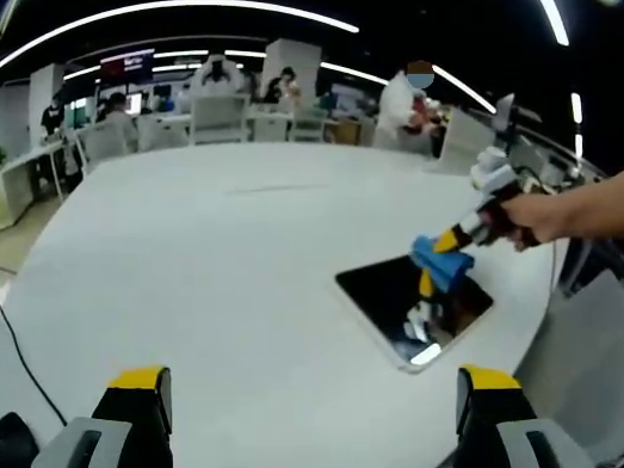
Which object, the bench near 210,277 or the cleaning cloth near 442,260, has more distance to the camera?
the cleaning cloth

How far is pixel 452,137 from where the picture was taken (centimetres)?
111.3 centimetres

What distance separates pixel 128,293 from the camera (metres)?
0.249 metres

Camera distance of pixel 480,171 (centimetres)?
33.2 centimetres

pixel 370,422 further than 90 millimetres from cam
yes

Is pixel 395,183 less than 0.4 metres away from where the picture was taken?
no

